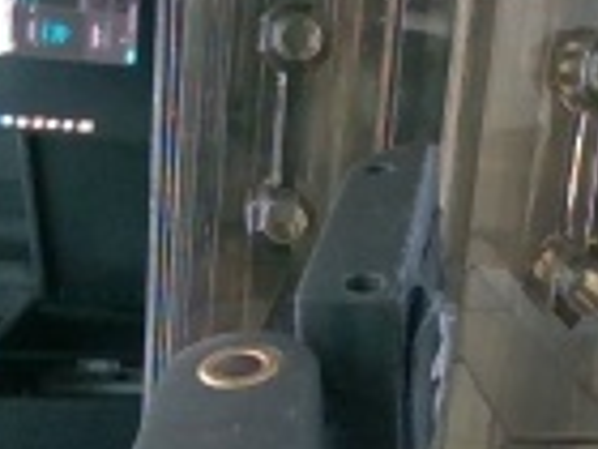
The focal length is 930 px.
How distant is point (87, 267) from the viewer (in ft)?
5.935

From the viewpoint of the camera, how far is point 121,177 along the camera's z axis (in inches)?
67.76

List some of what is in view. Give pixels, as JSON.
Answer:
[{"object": "clear tinted panel", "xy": [578, 62]}, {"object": "small bar handle", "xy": [578, 177]}]

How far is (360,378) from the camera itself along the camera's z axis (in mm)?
79

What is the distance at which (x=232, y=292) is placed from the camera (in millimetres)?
130

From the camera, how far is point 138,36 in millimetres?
1586

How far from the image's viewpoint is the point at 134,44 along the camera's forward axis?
5.208 ft

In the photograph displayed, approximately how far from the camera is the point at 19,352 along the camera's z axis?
5.307 feet
